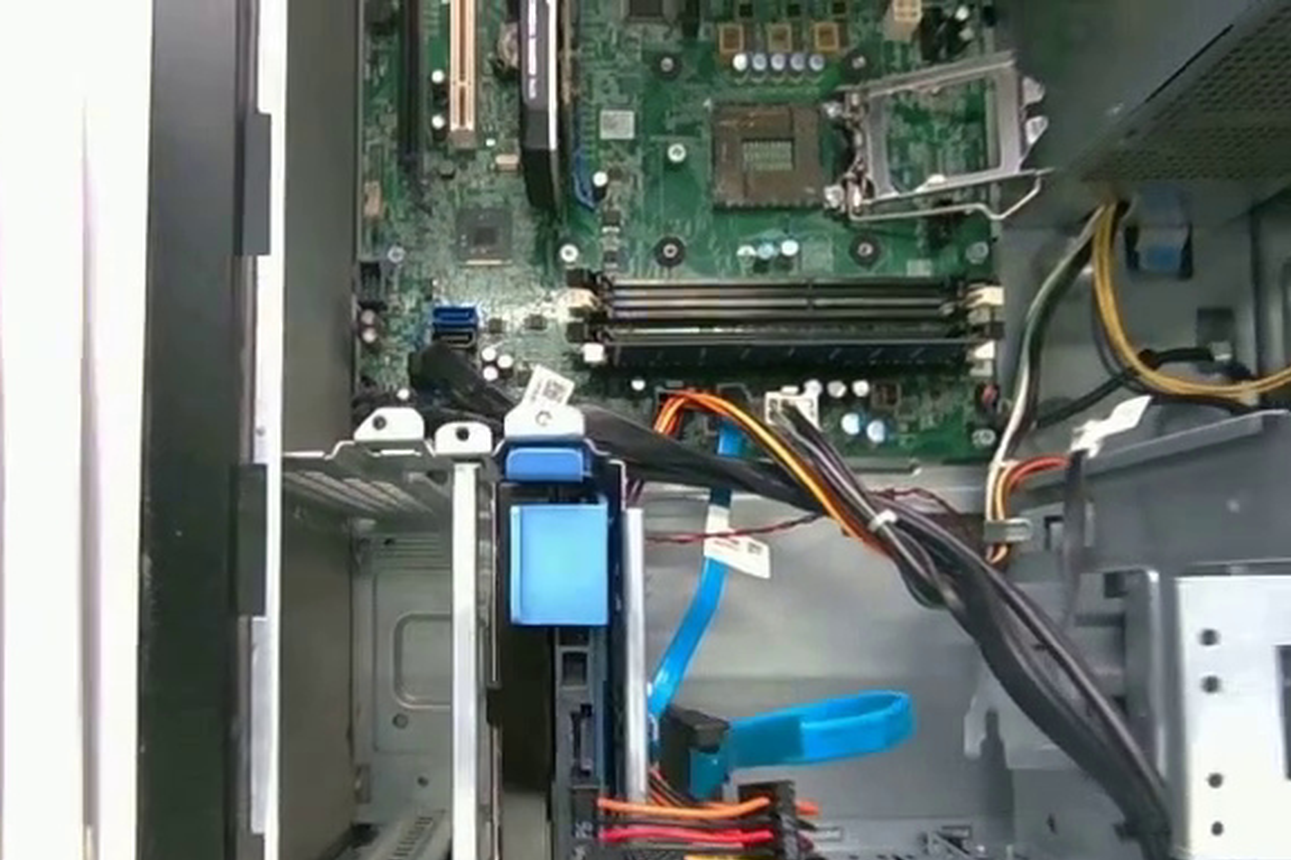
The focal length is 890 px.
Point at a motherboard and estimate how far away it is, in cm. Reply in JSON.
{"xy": [604, 202], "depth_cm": 34.2}
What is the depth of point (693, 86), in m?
0.344
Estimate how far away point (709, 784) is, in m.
0.220
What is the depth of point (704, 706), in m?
0.350
